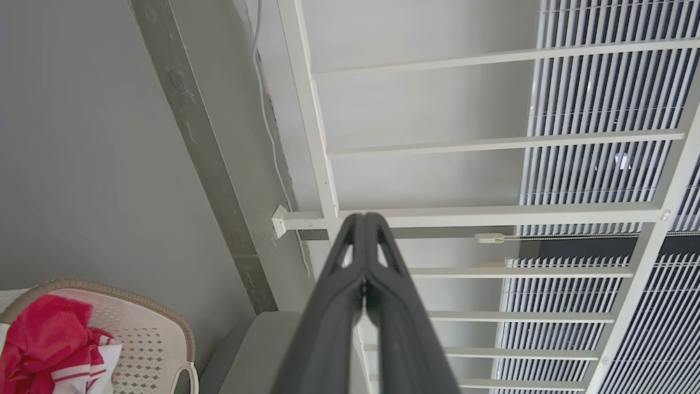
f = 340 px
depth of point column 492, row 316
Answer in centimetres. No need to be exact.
107 centimetres
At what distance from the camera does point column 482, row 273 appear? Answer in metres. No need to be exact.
0.98 metres
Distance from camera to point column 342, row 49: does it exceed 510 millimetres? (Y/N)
Y
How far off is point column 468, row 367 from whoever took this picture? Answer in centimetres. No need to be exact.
130 centimetres
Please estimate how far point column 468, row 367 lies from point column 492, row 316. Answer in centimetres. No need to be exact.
37 centimetres
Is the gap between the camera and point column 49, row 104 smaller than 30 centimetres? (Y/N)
N
